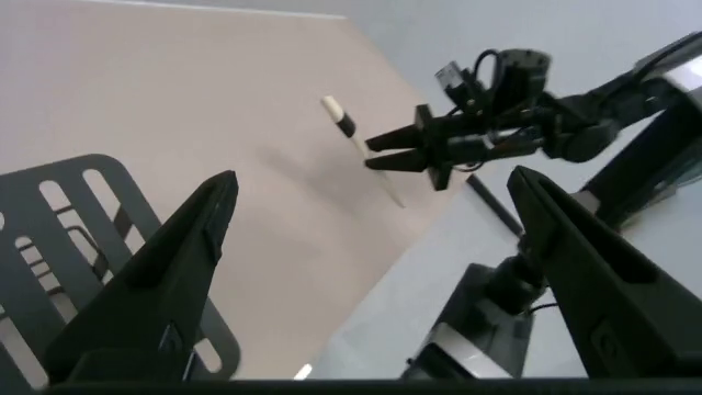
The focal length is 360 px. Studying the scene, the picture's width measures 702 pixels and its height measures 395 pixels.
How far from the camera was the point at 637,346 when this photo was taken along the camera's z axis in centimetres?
7.2

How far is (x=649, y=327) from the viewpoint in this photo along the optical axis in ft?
0.228

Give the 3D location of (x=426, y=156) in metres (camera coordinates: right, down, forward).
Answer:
(0.091, -0.054, 0.424)

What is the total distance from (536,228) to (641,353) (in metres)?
0.046

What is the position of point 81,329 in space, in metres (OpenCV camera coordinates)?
(-0.052, 0.025, 0.069)

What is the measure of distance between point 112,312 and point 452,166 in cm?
37.9

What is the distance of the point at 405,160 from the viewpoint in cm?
43.2

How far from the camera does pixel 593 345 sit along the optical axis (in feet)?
0.284

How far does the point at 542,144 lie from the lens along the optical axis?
40.2 centimetres

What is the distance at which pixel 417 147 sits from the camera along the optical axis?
446mm

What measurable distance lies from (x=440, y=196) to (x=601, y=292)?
0.702 metres

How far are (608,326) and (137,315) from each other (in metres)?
0.103

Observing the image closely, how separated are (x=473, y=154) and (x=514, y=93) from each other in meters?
0.075

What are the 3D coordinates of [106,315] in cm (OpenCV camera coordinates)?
(-5.0, 2.3, 7.2)

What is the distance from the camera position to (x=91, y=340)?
0.220 ft

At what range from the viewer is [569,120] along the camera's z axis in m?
0.387

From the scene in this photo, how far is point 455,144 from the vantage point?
1.317 ft
